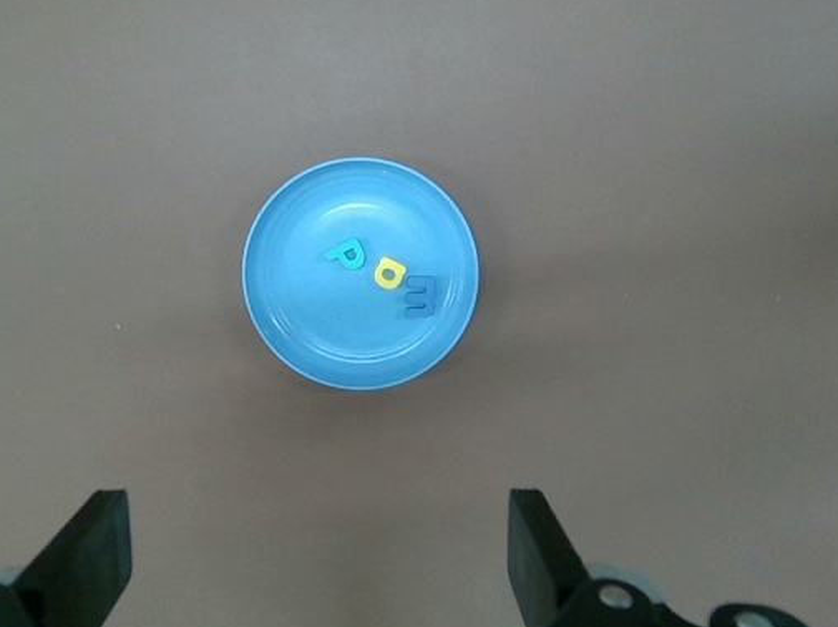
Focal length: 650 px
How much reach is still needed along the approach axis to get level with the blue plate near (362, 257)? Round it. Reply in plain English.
The axial distance from the jaws to the blue plate near (362, 257) is 39 cm.
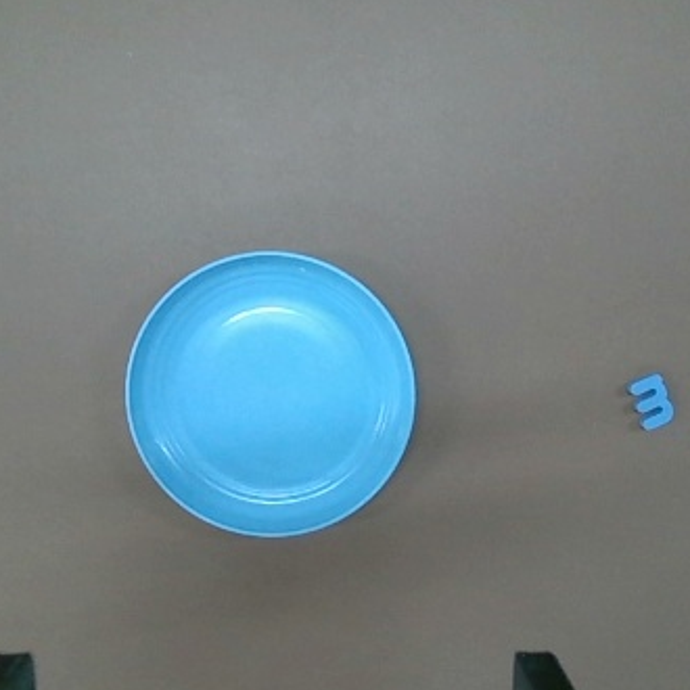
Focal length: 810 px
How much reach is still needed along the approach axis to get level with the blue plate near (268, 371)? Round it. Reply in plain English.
The axial distance from the jaws to the blue plate near (268, 371) is 41 cm.
